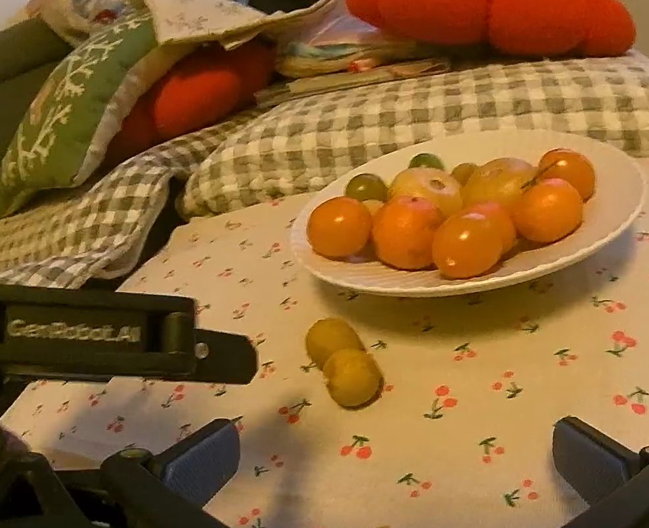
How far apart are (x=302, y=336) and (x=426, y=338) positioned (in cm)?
7.2

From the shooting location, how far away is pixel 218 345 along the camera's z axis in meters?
0.160

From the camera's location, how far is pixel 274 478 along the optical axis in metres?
0.191

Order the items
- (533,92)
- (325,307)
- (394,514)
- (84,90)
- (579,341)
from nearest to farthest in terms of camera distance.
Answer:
(394,514) < (579,341) < (325,307) < (533,92) < (84,90)

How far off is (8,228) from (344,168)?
549mm

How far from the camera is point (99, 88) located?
53.2 cm

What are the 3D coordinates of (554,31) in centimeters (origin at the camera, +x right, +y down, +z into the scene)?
(22.9, -25.0, 42.9)

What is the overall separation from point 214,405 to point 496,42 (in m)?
0.455

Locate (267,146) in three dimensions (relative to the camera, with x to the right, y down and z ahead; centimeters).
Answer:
(-5.7, -11.4, 46.5)

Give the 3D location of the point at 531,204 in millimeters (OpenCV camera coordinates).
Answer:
(104, -32, 232)

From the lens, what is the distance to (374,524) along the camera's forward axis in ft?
0.513

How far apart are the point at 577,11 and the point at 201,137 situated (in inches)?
18.73

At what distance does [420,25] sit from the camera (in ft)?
1.576

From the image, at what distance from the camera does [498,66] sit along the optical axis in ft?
1.570

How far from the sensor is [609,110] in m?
0.345

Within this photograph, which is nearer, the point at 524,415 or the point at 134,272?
the point at 524,415

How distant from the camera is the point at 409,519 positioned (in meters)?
0.154

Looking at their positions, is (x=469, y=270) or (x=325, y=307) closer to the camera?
(x=469, y=270)

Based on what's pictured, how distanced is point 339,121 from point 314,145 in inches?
1.31

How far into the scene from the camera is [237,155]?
0.475 m

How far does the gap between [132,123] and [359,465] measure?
1.891 feet

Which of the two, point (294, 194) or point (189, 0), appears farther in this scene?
point (189, 0)

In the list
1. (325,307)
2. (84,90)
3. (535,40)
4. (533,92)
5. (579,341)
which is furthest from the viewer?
(84,90)
